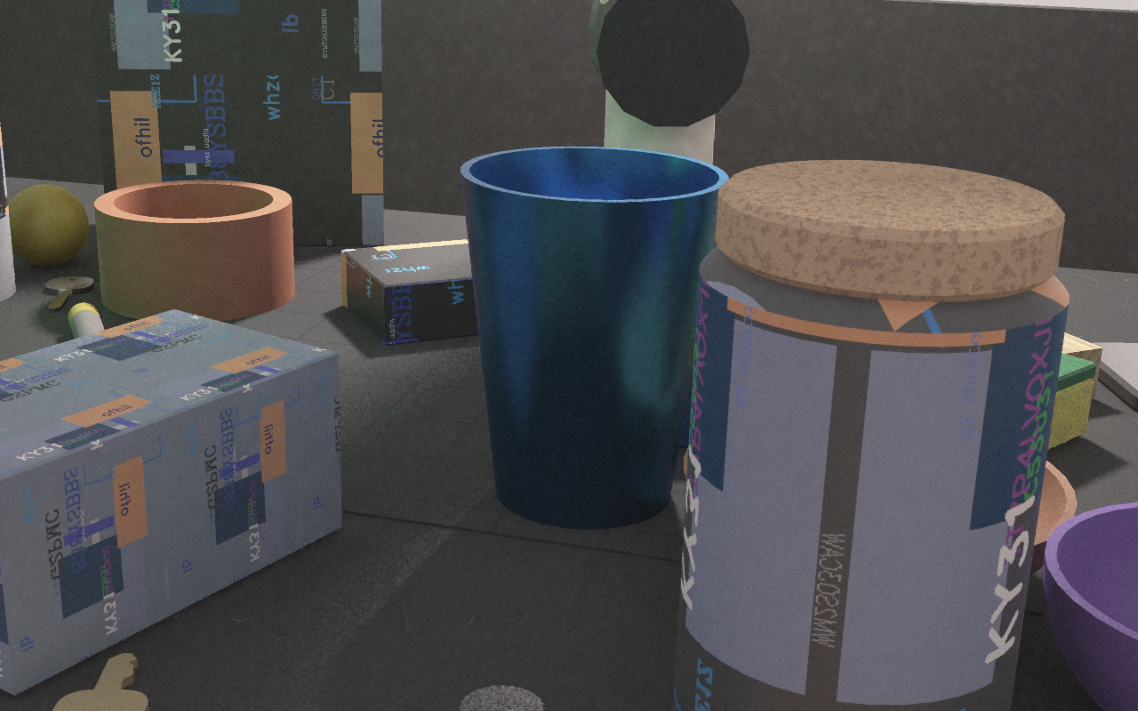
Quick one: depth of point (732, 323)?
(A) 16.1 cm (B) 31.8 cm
(B)
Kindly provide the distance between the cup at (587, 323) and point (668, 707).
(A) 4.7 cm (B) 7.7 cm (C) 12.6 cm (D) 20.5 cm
(C)
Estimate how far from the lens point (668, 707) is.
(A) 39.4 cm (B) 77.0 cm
(A)
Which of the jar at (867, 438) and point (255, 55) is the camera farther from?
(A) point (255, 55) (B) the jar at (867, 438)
(A)
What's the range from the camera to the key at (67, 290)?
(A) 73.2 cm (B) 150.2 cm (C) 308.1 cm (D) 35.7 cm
(A)
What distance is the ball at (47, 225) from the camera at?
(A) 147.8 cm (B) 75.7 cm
(B)
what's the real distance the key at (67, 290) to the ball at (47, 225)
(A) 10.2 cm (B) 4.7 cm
(B)
